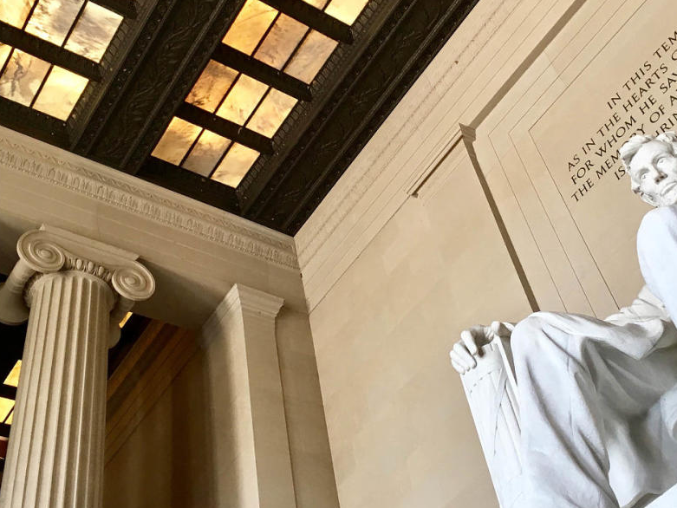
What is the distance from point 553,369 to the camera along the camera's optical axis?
364 centimetres

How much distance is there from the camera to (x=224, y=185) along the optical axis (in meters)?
10.1

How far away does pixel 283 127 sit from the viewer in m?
9.60

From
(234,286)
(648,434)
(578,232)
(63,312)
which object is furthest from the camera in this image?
(234,286)

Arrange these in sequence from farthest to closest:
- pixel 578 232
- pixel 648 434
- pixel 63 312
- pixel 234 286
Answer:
pixel 234 286, pixel 63 312, pixel 578 232, pixel 648 434

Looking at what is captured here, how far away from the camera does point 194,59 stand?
28.6ft

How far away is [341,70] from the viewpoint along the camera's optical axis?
29.7 ft

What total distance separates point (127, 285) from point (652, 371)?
570cm

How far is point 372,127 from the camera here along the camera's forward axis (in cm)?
956

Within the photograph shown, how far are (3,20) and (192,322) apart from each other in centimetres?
348

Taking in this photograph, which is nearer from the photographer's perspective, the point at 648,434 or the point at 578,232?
the point at 648,434

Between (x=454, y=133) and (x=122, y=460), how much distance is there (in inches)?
219

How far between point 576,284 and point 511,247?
0.92 meters

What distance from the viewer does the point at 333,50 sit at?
903 cm

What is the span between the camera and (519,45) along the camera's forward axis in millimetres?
7868

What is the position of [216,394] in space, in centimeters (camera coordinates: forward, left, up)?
(895, 119, -137)

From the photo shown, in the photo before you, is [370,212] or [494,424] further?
[370,212]

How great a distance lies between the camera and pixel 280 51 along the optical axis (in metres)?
8.99

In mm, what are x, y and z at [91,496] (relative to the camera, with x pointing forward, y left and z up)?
(6791, 1817, -1782)

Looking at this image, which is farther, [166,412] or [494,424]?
[166,412]

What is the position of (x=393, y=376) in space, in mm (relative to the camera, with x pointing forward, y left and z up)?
(7996, -484, -1081)

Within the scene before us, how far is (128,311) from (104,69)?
2358mm

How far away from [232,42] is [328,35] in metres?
0.95
